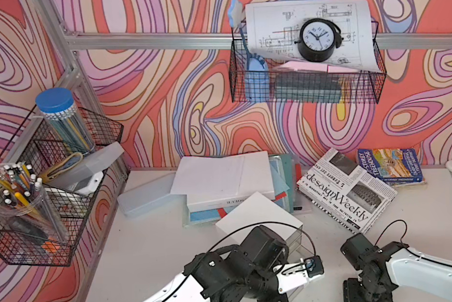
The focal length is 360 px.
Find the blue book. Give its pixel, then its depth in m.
(399, 166), 1.165 m
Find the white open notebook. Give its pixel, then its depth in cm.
(205, 181), 111.3 cm
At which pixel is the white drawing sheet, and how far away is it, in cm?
(272, 27), 85.3 cm
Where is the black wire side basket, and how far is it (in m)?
(33, 206), 0.622 m
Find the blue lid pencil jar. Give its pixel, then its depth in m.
(57, 104), 0.704 m
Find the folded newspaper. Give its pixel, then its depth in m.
(338, 185), 1.086 m
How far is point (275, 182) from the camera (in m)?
1.121
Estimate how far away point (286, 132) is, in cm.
116.4
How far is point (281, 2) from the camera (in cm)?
85.9
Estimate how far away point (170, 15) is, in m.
0.890
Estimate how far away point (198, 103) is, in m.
1.082
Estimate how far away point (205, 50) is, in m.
0.958
